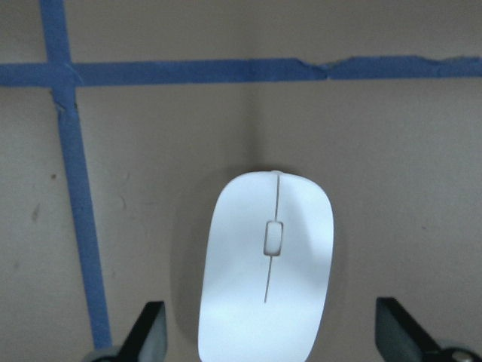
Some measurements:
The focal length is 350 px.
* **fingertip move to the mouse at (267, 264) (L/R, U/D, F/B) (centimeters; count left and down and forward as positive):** (+0.0, -1.9, +0.3)
